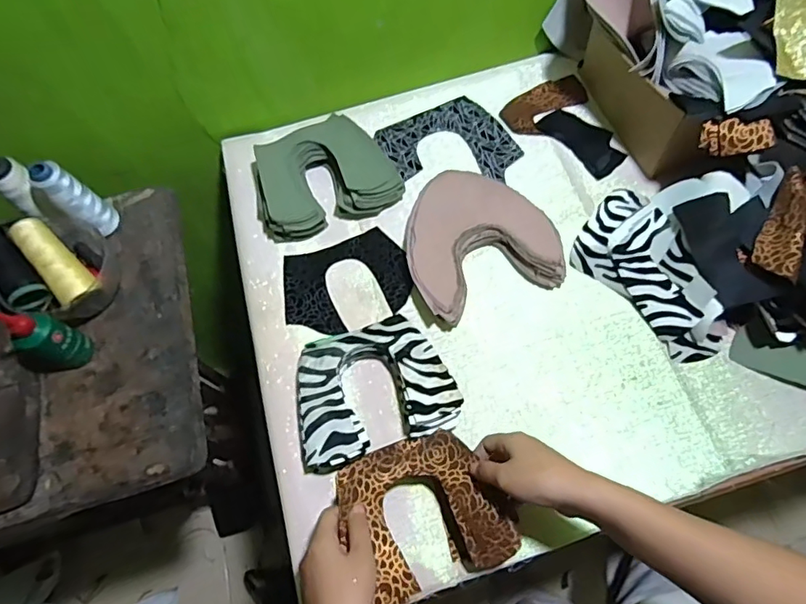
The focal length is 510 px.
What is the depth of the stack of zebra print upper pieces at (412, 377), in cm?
54.8
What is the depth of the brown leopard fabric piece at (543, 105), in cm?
71.1
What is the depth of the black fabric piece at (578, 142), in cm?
68.2
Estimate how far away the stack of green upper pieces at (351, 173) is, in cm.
64.6
